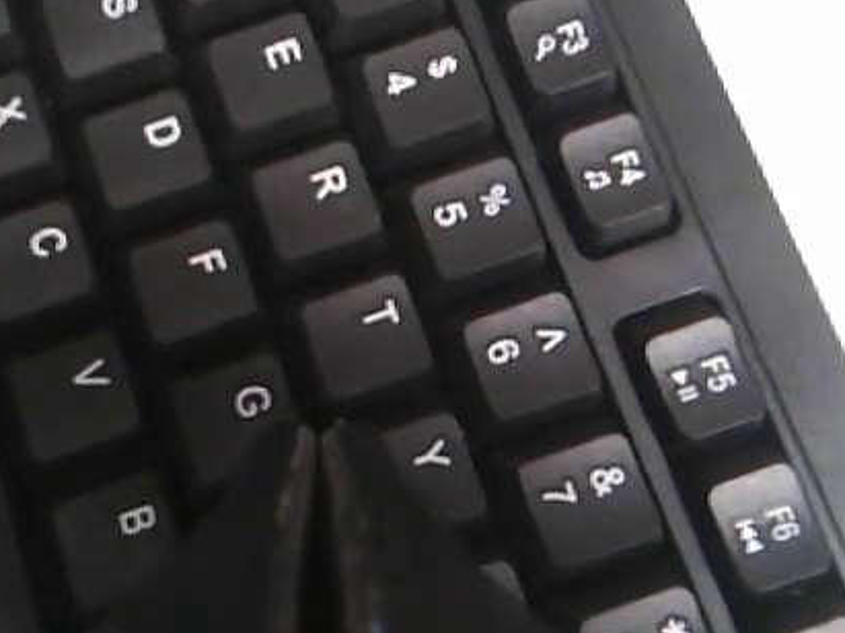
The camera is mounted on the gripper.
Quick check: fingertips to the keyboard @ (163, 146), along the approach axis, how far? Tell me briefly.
Something like 0.03 metres.
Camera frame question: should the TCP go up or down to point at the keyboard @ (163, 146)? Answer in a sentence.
Move up in the image.
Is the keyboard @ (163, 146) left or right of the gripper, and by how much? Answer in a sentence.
My estimate is 0.02 metres to the left.
